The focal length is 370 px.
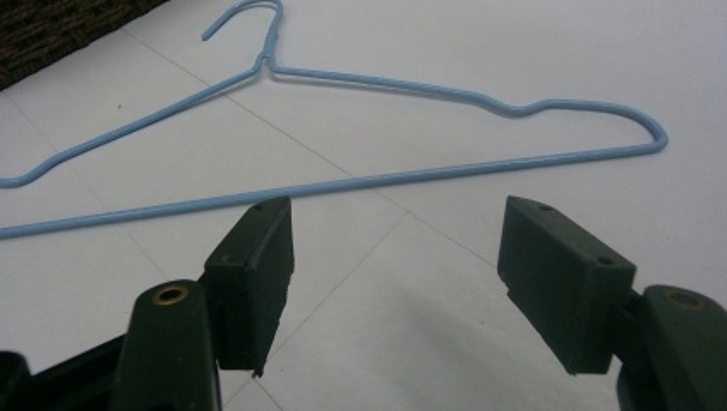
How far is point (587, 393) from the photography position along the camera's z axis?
0.400 ft

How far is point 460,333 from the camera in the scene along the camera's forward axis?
0.138 m

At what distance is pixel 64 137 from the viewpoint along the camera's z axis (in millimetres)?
225

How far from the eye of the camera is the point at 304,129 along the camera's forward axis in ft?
0.681

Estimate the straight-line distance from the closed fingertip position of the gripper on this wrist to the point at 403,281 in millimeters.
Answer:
46

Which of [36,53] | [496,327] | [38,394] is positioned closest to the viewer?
[38,394]

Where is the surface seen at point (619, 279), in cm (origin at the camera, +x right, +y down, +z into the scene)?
(4.7, 1.3, 6.7)

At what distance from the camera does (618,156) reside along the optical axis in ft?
0.574

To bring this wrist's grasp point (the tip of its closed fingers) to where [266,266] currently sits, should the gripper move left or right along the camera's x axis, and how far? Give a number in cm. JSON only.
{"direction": "left", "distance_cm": 2.9}

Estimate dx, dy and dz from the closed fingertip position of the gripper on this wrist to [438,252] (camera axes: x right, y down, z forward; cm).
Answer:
(2.3, 1.1, 4.5)

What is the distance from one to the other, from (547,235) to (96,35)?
346mm

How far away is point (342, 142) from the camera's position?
0.653 ft

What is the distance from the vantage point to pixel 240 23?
0.281 metres

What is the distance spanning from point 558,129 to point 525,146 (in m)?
0.022

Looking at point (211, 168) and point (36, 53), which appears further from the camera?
point (36, 53)

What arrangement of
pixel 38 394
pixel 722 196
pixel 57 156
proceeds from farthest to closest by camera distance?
pixel 57 156
pixel 722 196
pixel 38 394

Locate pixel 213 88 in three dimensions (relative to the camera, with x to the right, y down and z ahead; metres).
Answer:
(-0.093, -0.074, 0.231)

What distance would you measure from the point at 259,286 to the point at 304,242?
0.094m

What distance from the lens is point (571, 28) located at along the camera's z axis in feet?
0.772

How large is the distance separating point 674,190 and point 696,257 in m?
0.033

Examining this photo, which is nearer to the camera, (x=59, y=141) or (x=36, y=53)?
(x=59, y=141)

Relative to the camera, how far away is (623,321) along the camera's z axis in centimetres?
6.6

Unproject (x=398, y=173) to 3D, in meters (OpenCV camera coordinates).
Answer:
(0.018, -0.016, 0.181)

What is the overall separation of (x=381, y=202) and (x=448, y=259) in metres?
0.041

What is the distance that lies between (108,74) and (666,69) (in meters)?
0.351

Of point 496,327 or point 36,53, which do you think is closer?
point 496,327

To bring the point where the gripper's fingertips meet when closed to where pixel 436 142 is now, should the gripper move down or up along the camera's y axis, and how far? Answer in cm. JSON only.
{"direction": "up", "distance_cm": 4.1}
